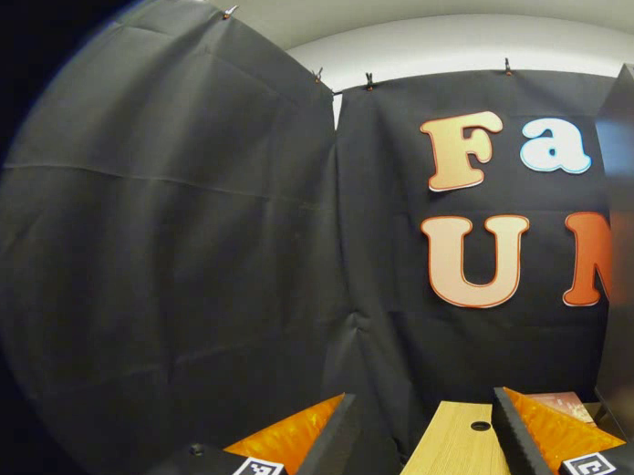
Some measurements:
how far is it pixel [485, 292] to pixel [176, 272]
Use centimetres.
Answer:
76.9
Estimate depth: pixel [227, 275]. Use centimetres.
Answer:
59.0
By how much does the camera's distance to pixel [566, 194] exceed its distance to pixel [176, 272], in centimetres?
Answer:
8.2
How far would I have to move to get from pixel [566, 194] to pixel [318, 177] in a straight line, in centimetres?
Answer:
74.5
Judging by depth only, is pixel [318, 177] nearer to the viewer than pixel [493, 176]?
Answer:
nope
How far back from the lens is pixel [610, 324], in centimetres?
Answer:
37.7
